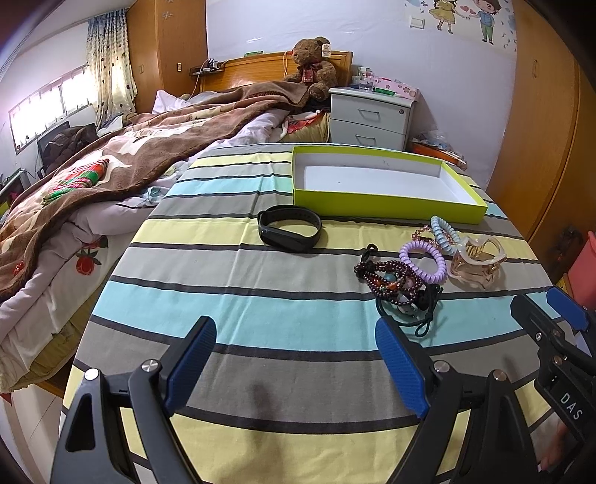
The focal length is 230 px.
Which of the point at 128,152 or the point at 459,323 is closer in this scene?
the point at 459,323

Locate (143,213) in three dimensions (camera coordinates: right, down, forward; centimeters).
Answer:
(-34.7, -9.8, 43.8)

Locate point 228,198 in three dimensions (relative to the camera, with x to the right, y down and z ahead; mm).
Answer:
(-88, -76, 288)

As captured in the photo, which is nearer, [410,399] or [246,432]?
[410,399]

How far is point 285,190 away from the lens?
0.978 ft

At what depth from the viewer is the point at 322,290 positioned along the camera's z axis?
0.615 feet

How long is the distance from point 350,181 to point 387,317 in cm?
25.0

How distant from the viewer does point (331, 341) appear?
155 millimetres

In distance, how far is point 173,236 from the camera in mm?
236

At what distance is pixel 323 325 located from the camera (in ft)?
0.540

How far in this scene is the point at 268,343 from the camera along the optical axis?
0.154 metres

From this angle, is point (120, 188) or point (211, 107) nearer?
point (120, 188)

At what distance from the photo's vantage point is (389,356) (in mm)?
95

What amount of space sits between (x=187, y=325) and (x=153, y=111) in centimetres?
220.1

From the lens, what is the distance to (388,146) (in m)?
0.950

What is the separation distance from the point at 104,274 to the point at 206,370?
0.488 meters

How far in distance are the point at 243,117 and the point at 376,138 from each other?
2.054 feet
